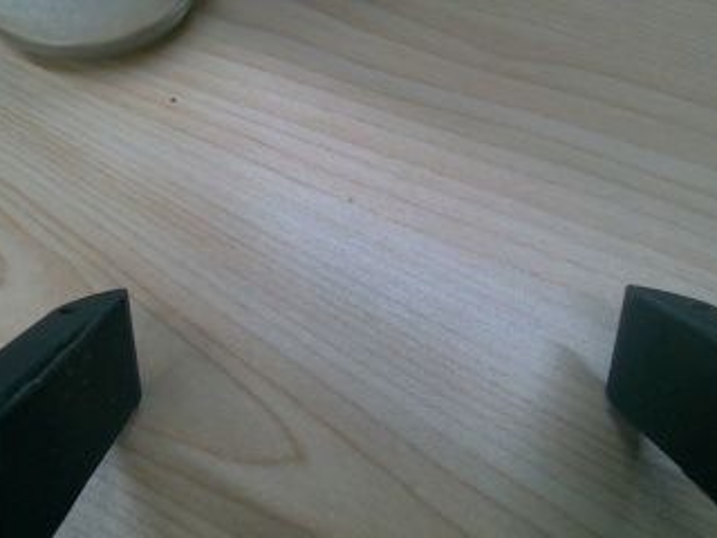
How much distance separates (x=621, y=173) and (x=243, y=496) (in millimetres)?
87

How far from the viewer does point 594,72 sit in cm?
10.7

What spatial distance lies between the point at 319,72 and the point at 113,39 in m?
0.042

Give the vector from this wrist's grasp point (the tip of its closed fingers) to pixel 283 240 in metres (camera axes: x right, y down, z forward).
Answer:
(-0.014, -0.012, -0.029)

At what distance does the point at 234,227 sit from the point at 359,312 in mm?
27

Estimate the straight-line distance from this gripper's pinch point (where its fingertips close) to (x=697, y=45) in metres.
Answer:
0.093

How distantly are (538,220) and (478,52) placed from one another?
0.043 metres

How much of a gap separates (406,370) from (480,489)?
0.062 ft

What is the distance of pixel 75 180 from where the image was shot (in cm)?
8.7

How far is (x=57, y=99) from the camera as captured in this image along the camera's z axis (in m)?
0.095

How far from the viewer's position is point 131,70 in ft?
0.328

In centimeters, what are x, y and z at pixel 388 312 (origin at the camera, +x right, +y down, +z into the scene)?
(0.5, 0.7, 7.9)

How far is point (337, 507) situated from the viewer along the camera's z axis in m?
0.066

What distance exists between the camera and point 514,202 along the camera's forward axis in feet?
0.297

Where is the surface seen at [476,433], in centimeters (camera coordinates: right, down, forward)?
(1.7, 2.4, 7.2)

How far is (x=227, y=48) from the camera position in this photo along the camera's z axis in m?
0.105

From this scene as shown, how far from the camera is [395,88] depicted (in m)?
0.102

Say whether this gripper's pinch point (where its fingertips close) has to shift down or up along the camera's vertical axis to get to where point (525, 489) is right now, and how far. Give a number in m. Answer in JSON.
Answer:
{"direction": "down", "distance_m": 0.024}

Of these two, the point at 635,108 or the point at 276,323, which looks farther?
the point at 635,108

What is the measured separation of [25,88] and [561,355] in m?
0.114

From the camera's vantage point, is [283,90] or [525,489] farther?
[283,90]

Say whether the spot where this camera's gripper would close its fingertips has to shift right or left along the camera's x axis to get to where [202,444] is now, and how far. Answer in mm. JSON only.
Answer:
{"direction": "left", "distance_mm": 23}

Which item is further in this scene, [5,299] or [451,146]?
[451,146]

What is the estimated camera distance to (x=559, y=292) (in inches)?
3.26

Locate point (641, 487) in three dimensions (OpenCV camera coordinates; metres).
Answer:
(0.039, 0.030, 0.070)
